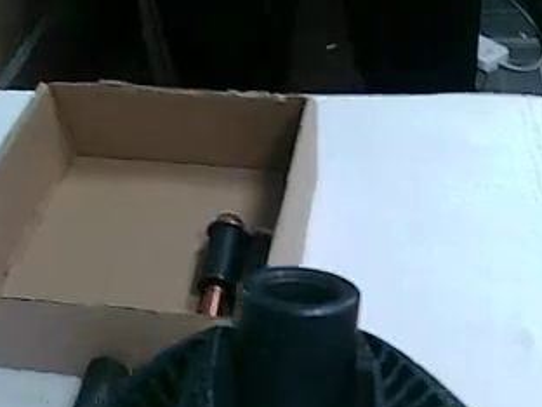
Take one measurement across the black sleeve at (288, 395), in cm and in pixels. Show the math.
Real size ≈ 2.1 cm
Edges: (237, 392), (355, 399)
Size in pixels = √((355 - 237)² + (399 - 392)²) = 118 px
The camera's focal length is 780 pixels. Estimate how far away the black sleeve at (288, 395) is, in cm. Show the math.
Depth = focal length · real size / size in pixels = 780 · 2.1 / 118 = 13.9 cm
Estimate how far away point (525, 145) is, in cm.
44.8
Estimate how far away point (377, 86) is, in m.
1.002
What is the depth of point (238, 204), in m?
0.420
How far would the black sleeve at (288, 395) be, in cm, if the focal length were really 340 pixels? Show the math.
Depth = focal length · real size / size in pixels = 340 · 2.1 / 118 = 6.1 cm
